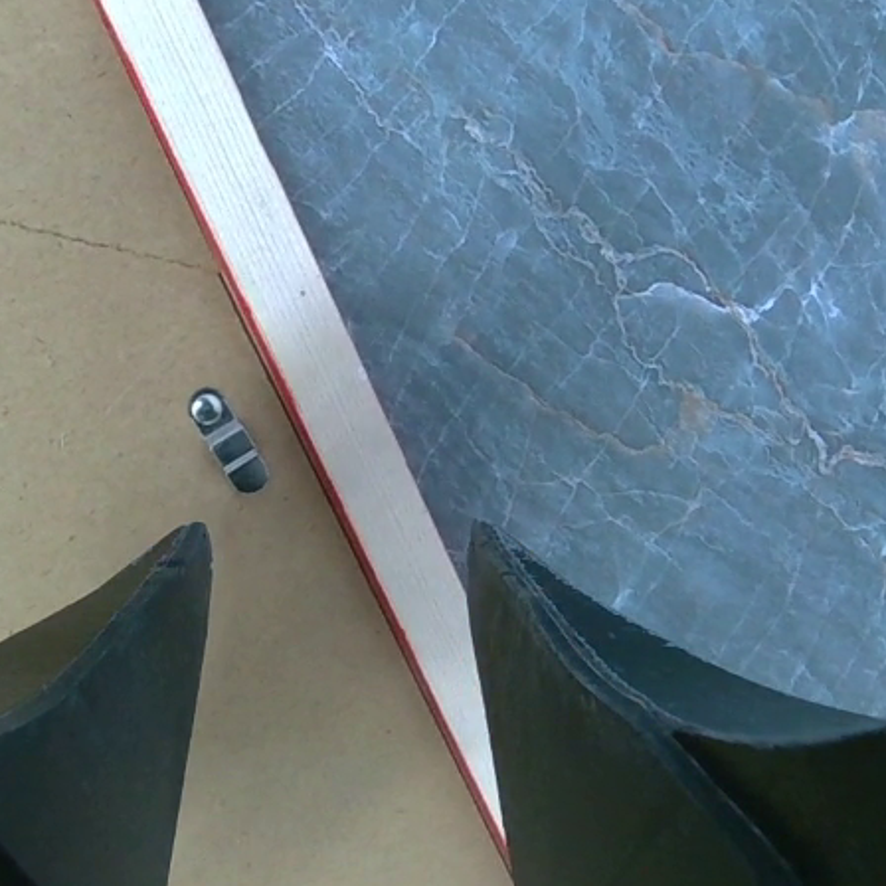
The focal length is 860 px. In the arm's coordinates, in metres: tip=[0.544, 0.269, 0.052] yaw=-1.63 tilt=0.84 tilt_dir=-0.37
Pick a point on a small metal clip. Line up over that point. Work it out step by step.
Small metal clip: pixel (228, 442)
Spot straight below the gripper: (294, 512)
Error right in the picture ≈ -0.014 m
Error up in the picture ≈ 0.016 m
Picture right, in the arm's axes = (cos(yaw), sin(yaw)) = (cos(-1.63), sin(-1.63)) = (-0.059, -0.998)
Picture up, in the arm's axes = (-sin(yaw), cos(yaw)) = (0.998, -0.059)
Move = error right × picture right + error up × picture up = -0.014 × (-0.059, -0.998) + 0.016 × (0.998, -0.059) = (0.017, 0.013) m
New position = tip + move = (0.544, 0.269) + (0.017, 0.013) = (0.561, 0.282) m
Distance to move = √(0.017² + 0.013²) = 0.021 m
Lined up already (within 0.02 m)? 0.021 ≥ 0.02, so no
